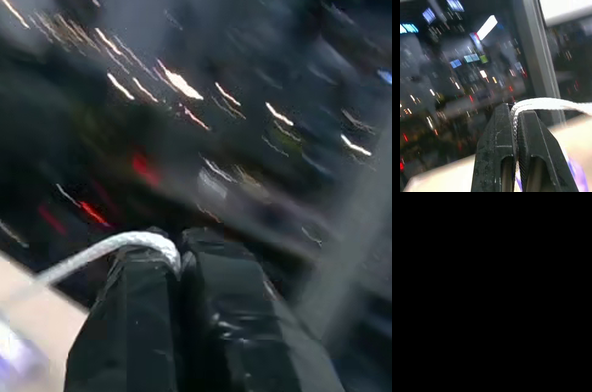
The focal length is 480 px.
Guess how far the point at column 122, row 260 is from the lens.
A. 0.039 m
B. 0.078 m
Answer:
B. 0.078 m
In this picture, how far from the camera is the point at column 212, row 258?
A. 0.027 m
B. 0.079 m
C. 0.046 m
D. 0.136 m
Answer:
B. 0.079 m
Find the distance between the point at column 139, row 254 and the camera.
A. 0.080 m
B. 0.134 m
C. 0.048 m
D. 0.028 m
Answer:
A. 0.080 m
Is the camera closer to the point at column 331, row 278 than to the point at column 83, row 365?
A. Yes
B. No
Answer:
B. No
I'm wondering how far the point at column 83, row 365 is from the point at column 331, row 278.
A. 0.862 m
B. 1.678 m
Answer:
A. 0.862 m
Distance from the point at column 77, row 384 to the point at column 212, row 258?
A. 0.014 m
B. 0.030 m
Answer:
B. 0.030 m
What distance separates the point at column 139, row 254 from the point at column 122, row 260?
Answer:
0.003 m
